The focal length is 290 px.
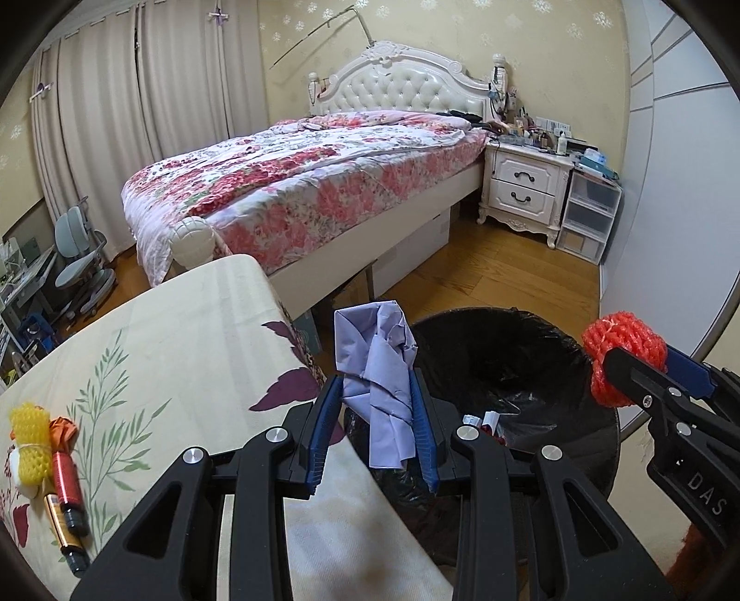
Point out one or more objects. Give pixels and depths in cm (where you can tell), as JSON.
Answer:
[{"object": "yellow foam net", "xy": [30, 444]}, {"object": "crumpled lilac paper", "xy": [379, 361], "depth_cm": 10.6}, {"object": "floral-clothed table", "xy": [176, 333], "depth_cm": 21.8}]

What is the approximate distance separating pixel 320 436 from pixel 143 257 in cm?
66.2

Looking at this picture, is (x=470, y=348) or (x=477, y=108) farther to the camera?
(x=477, y=108)

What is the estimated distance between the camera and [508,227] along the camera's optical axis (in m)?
1.677

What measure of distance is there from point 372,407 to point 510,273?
4.627ft

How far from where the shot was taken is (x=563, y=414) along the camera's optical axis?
10.21 inches

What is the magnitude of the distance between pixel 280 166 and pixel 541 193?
1.413m

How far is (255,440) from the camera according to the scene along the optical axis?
0.236ft

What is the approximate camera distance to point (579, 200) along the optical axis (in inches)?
48.16

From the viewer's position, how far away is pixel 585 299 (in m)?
1.117

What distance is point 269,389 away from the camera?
0.177m

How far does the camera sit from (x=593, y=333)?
0.125 metres

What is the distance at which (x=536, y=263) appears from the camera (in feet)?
4.467

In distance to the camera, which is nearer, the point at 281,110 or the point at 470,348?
the point at 470,348

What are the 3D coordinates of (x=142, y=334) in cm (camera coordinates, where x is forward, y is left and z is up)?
(21.8, 23.3, -2.4)

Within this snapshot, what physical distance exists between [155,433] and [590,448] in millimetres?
378

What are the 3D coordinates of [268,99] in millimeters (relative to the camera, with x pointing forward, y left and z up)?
(2351, 1153, 2358)

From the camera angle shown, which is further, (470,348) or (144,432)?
(470,348)
